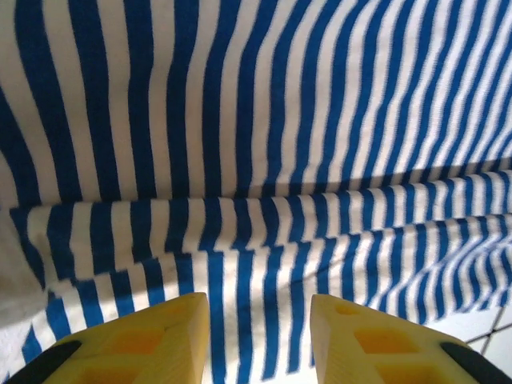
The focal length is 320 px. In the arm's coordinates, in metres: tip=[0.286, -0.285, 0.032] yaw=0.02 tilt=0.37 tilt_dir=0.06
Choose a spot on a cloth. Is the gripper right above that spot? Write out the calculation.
Cloth: at (260, 155)
Going straight down, the gripper lands at: (234, 261)
Offset right in the image ≈ 0.011 m
Offset up in the image ≈ 0.037 m
Image right, in the arm's axes = (cos(yaw), sin(yaw)) = (cos(0.02), sin(0.02)) = (1.000, 0.020)
Image up, in the arm's axes = (-sin(yaw), cos(yaw)) = (-0.020, 1.000)
Move = offset right × image right + offset up × image up = 0.011 × (1.000, 0.020) + 0.037 × (-0.020, 1.000) = (0.010, 0.037) m
Goal = tip + move = (0.286, -0.285) + (0.010, 0.037) = (0.296, -0.248) m
Length of the move = √(0.010² + 0.037²) = 0.038 m
Lined up (within 0.02 m)? 0.038 ≥ 0.02, so no
